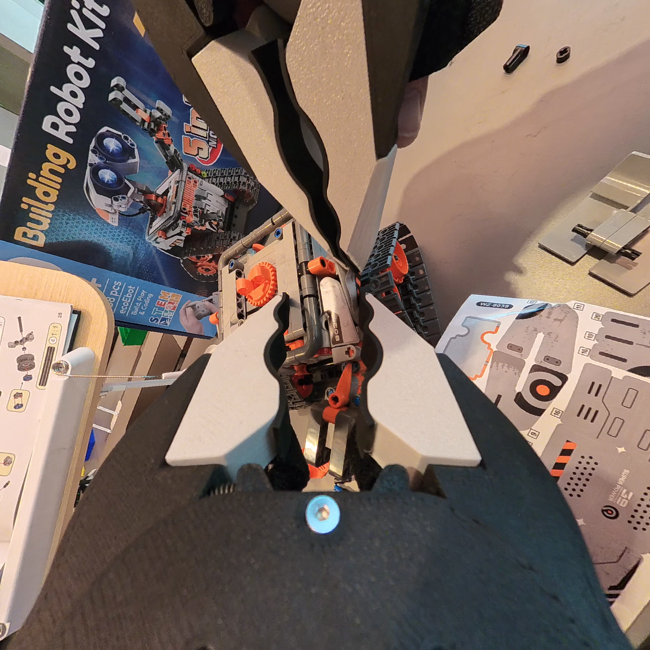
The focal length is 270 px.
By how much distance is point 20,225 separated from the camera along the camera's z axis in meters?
0.237

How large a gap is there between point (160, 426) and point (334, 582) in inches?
2.08

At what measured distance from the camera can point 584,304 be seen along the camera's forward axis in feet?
0.513

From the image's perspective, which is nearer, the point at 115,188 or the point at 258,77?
the point at 258,77

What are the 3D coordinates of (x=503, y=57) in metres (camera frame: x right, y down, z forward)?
(0.140, -0.209, 0.213)

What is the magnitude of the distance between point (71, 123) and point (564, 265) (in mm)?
380

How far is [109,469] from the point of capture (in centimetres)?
6.0

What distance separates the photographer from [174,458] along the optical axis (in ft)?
0.203

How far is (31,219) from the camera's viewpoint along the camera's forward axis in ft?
0.782

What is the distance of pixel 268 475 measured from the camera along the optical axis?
0.126 metres

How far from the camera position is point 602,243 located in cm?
15.1

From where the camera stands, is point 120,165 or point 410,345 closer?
point 410,345

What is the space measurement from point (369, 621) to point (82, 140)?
1.137 ft

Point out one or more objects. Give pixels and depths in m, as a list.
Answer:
- sticker sheet [562,387]: 0.151 m
- black pin [628,254]: 0.145 m
- blue kit box [105,158]: 0.243 m
- booklet [21,369]: 0.218 m

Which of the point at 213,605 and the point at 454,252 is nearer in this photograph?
the point at 213,605

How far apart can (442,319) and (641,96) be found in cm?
16.8

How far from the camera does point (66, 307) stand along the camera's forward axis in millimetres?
224

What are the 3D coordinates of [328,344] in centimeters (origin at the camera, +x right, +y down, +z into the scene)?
(0.2, 1.0, 14.4)
